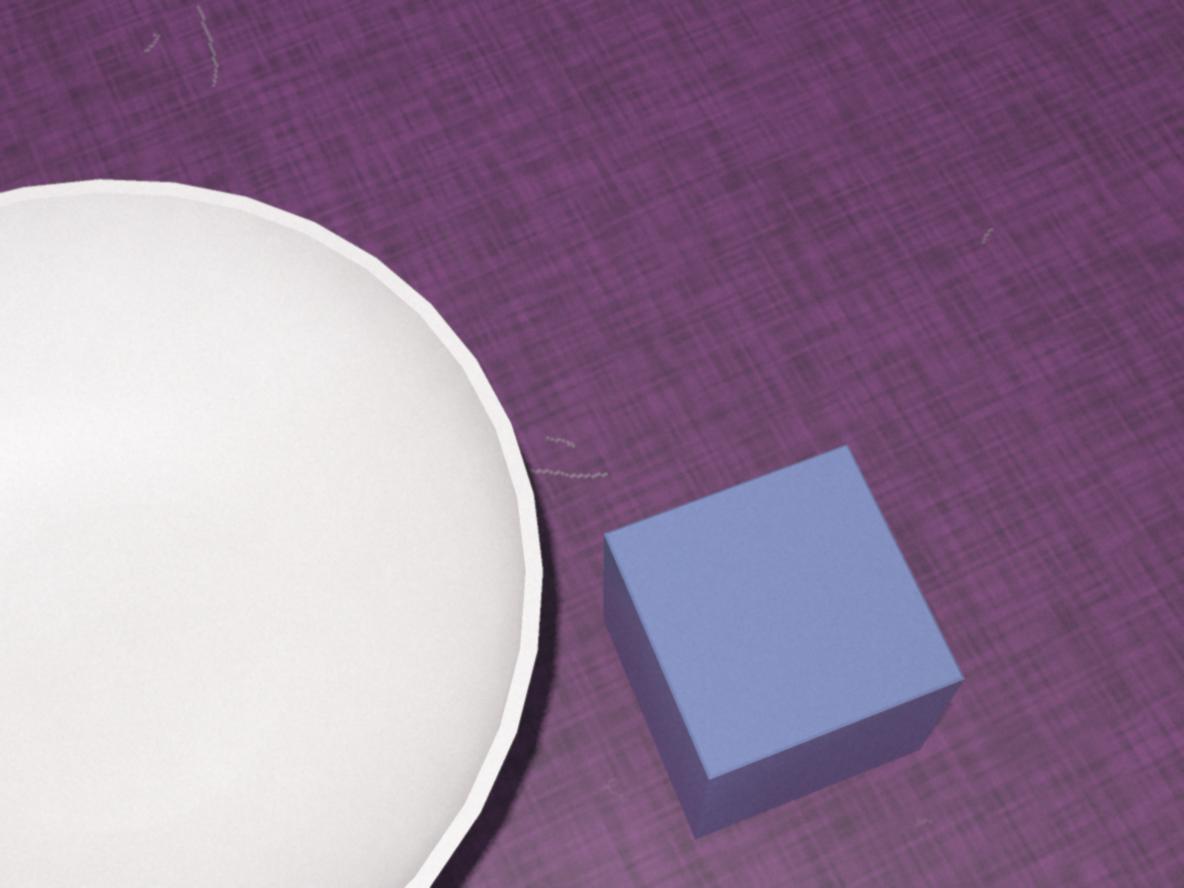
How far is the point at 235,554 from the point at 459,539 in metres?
0.052

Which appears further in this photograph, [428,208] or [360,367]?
[428,208]

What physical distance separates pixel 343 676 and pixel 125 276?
9.6cm

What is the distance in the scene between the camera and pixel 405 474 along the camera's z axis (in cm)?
36.3

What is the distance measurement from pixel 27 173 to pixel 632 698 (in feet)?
0.622

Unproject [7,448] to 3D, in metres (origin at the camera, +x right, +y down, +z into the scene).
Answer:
(-0.124, 0.001, 0.376)

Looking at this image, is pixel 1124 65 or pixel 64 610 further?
pixel 1124 65

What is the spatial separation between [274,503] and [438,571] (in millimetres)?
43

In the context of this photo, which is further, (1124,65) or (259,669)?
(1124,65)

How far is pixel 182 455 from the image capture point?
379 millimetres

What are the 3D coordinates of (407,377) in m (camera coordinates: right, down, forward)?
(-0.037, -0.013, 0.359)

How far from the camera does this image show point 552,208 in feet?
1.345

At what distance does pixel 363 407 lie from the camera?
0.367m

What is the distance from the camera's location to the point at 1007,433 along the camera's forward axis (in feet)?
1.265

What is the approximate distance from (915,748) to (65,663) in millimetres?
172

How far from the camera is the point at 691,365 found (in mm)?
393

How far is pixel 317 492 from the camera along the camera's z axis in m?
0.372

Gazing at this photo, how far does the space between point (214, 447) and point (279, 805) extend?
7.9 cm

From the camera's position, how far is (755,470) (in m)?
0.382

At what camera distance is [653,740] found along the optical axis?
35.7 centimetres

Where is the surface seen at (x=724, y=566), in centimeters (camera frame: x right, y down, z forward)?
(2.4, 2.2, 32.1)
